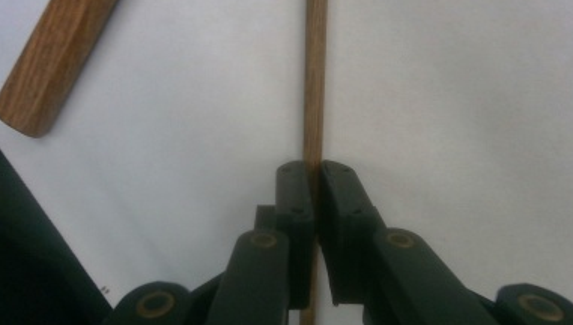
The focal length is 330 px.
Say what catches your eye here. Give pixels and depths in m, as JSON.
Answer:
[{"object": "chopstick", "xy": [315, 74], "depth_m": 0.107}, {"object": "white table", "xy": [453, 97], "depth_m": 0.106}]

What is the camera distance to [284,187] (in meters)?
0.082

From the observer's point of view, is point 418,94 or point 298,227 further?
point 418,94

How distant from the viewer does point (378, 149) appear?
0.109 metres

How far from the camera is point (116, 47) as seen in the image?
0.112m

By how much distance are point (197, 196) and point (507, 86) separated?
0.356ft

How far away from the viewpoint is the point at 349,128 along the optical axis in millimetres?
109

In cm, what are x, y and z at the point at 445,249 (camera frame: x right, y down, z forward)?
(5.4, 2.9, 11.0)

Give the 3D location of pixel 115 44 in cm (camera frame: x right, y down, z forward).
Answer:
(-5.9, -4.1, 11.2)

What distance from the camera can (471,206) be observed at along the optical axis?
0.356ft

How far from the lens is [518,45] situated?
0.104 metres

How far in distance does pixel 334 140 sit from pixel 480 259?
0.063 meters

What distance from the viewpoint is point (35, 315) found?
121 mm

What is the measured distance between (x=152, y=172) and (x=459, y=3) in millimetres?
116

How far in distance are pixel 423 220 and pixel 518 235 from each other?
0.031 metres

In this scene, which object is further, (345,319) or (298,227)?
(345,319)

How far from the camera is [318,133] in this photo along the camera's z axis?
0.109m
